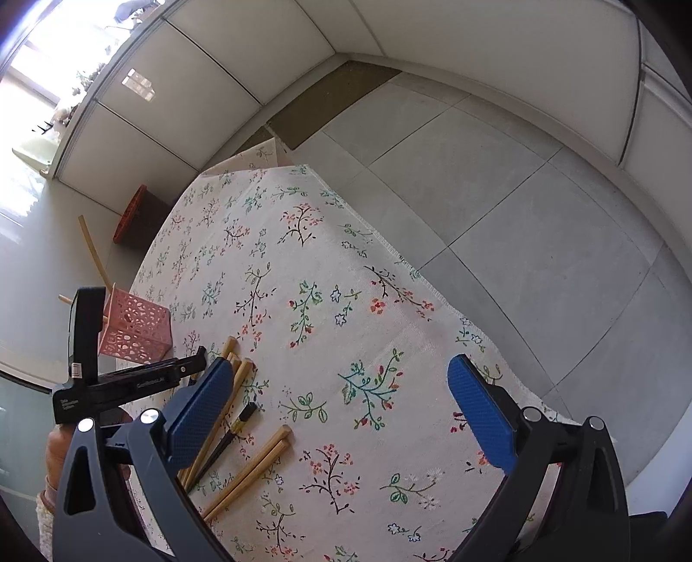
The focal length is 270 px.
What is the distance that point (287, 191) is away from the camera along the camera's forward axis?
27.9cm

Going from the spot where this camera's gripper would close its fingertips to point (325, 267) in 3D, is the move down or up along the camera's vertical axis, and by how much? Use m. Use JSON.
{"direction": "up", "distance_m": 0.051}

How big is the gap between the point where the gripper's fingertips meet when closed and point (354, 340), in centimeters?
5.1

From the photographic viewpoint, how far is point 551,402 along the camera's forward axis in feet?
0.905

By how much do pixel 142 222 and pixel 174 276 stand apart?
664 millimetres

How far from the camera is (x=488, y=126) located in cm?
46.5

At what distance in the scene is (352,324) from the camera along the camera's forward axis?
18.4 centimetres

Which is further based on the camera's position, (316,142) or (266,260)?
(316,142)

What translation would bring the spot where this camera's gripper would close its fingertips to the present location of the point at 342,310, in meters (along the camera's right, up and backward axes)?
(-0.001, 0.019, -0.062)

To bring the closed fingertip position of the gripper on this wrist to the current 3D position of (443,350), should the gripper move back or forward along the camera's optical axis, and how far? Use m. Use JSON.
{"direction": "forward", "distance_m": 0.023}

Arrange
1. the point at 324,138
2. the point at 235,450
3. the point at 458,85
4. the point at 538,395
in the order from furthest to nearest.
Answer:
1. the point at 324,138
2. the point at 458,85
3. the point at 538,395
4. the point at 235,450

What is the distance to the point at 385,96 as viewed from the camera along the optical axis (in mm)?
674

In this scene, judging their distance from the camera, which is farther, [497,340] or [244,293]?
[497,340]

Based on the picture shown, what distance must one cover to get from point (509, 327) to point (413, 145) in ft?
1.480

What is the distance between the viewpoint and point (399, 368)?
157 millimetres

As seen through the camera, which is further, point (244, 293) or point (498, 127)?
point (498, 127)

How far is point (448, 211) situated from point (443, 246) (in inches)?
2.92

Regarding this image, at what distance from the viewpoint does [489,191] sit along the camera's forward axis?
0.427 meters

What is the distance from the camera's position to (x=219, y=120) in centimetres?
87.2

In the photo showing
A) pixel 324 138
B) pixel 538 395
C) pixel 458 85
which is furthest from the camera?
pixel 324 138

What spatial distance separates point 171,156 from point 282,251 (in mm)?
1057

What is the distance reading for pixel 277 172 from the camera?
311 millimetres

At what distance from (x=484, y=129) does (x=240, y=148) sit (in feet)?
3.231

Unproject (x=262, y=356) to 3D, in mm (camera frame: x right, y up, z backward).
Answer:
(-68, -61, -218)

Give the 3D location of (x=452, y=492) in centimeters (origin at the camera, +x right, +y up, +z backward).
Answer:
(6.6, -12.2, -11.2)

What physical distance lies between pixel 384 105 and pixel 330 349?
763 millimetres

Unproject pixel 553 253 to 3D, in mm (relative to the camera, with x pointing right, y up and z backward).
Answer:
(350, 54, -336)
